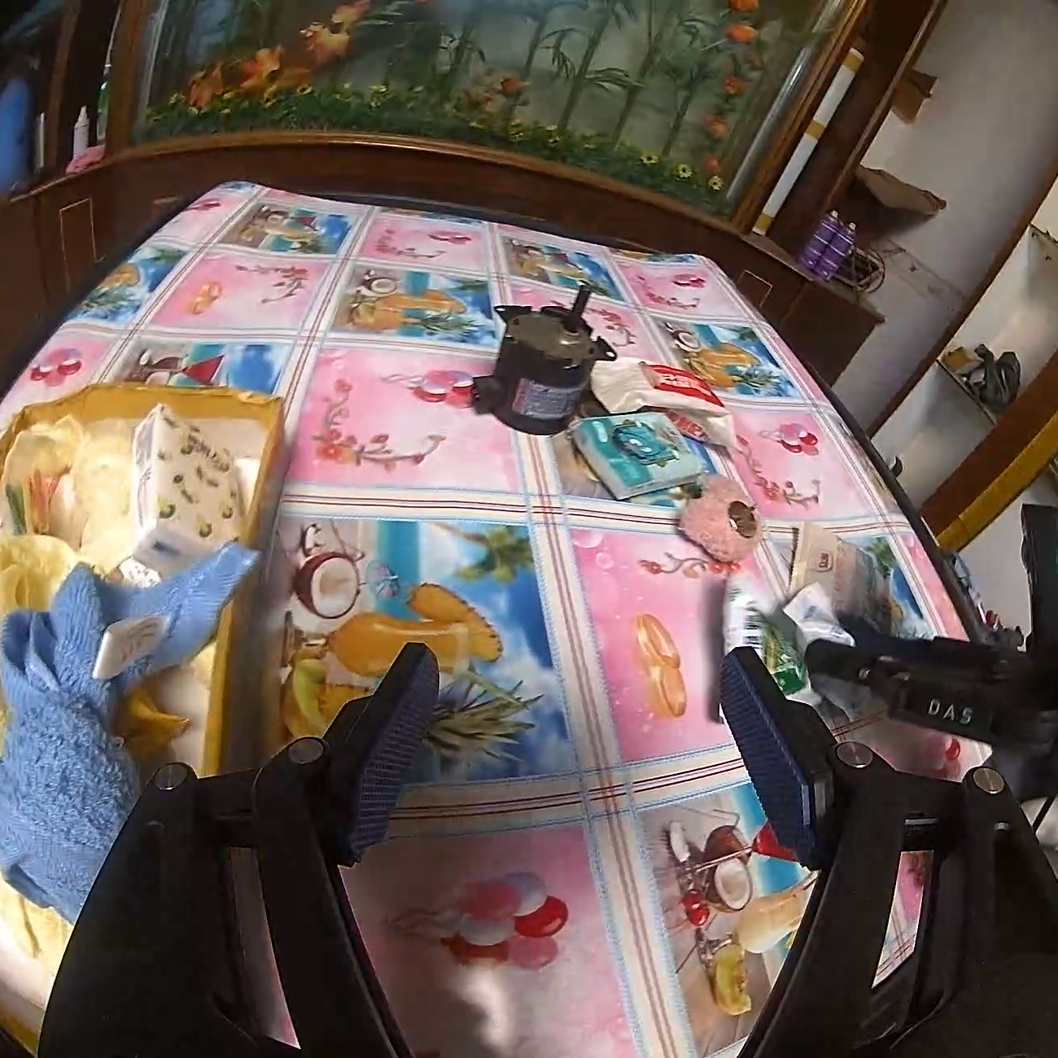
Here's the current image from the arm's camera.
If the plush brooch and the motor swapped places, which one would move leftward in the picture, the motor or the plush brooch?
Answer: The plush brooch.
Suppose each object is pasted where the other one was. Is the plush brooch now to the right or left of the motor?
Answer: Left.
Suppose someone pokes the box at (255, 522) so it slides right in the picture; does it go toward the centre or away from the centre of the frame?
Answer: Toward the centre.
